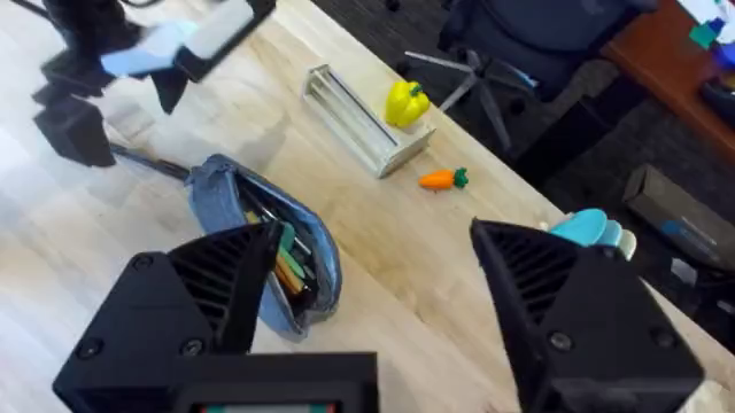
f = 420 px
The real-world width of the yellow toy at (404, 103) is close to 6 cm.
The yellow toy at (404, 103) has a depth from the camera of 57 cm.
The bag at (326, 259) lies at a distance from the yellow toy at (404, 103) of about 24 cm.
